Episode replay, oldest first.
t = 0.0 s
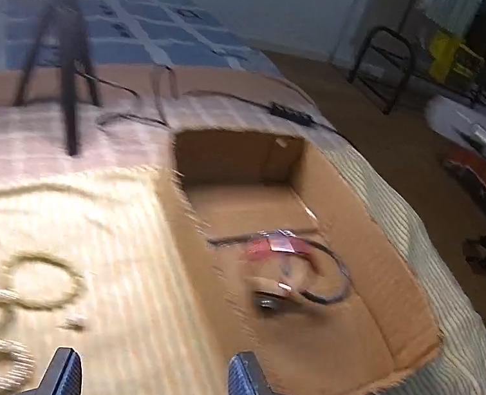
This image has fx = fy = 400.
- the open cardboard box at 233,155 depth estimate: 40.2 cm
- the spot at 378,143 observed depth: 156.1 cm
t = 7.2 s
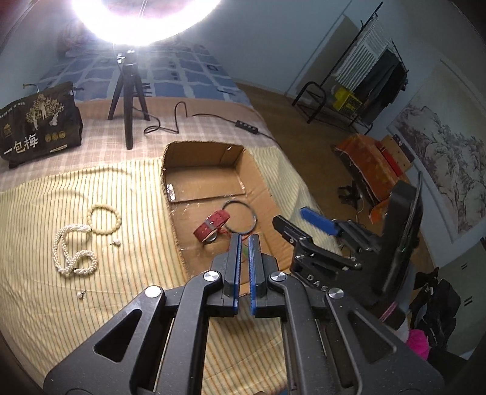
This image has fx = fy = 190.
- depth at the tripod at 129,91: 27.6 cm
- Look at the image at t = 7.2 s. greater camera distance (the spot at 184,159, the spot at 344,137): The spot at 344,137
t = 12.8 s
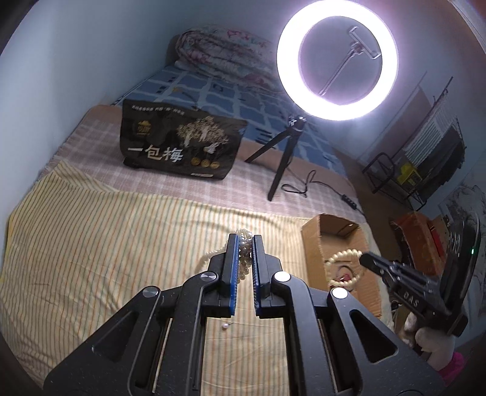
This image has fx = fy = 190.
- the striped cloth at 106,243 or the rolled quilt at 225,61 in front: The striped cloth
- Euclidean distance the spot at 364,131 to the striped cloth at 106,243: 230.4 cm
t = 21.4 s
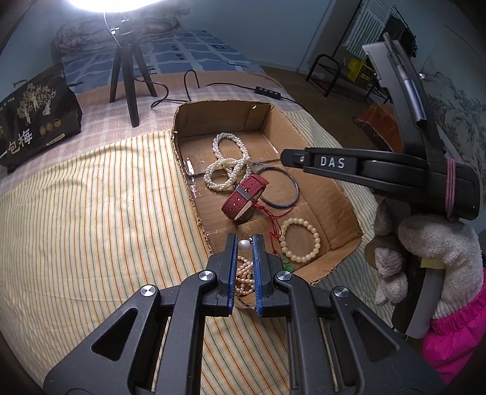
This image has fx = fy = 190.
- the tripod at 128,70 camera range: 22.3 cm
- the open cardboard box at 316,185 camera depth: 25.3 cm
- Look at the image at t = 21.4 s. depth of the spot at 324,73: 185.2 cm
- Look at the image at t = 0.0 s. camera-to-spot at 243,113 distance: 56.7 cm
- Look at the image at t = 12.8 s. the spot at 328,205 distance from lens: 53.0 cm
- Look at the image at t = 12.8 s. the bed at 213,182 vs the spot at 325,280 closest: The spot at 325,280
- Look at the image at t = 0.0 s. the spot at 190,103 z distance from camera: 53.9 cm
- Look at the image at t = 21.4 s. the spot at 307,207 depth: 26.3 cm
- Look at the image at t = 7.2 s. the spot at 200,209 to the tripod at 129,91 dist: 27.2 cm
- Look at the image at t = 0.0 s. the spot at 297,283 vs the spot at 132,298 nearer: The spot at 132,298
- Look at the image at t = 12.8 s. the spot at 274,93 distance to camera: 103.6 cm
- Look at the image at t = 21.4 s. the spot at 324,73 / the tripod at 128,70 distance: 240.1 cm
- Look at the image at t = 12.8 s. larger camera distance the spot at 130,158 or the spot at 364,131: The spot at 364,131
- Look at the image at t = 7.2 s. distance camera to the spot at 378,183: 128.3 cm
